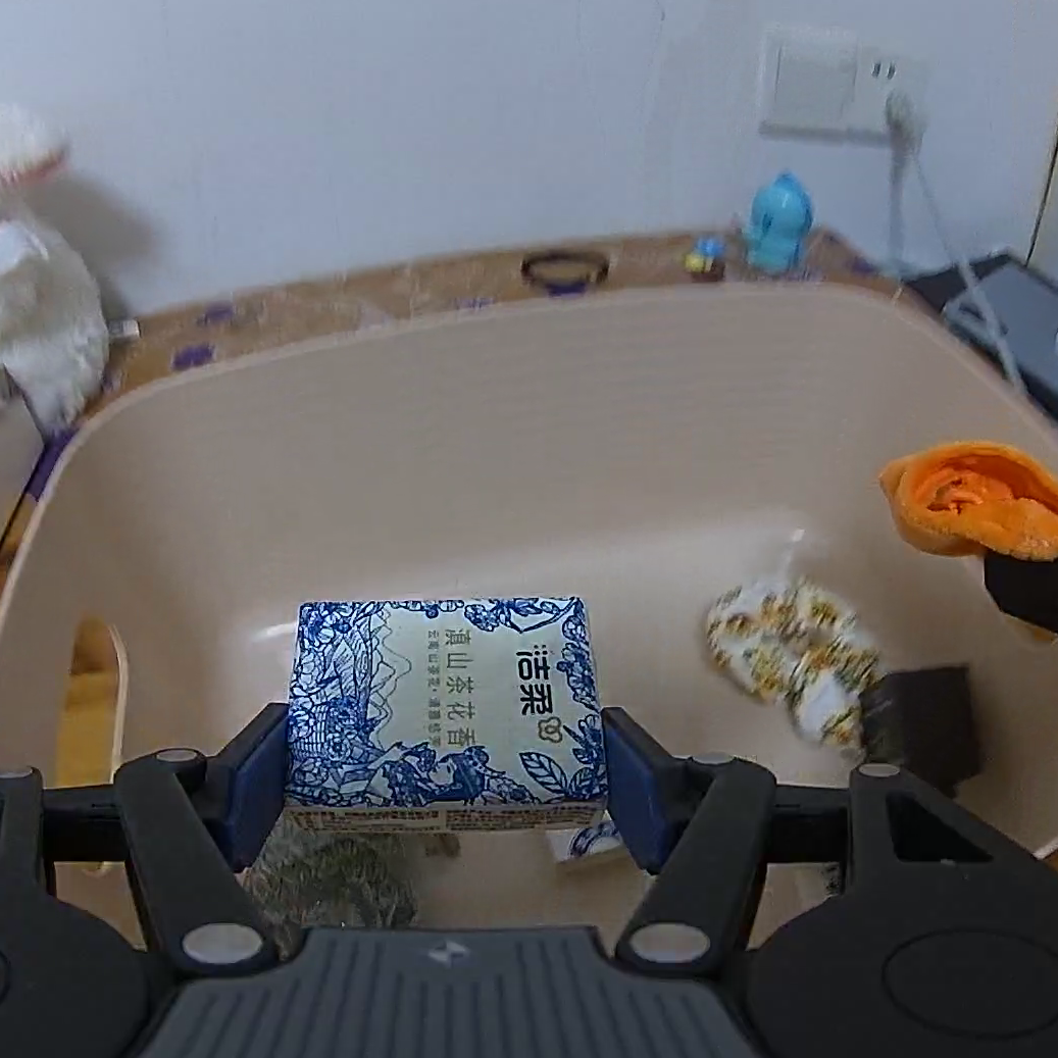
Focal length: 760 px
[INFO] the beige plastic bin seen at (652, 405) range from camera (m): 0.263
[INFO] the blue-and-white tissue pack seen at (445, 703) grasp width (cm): 6.0
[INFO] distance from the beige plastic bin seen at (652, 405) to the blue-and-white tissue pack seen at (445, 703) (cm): 16.1
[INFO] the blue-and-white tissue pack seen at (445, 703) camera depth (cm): 14.4
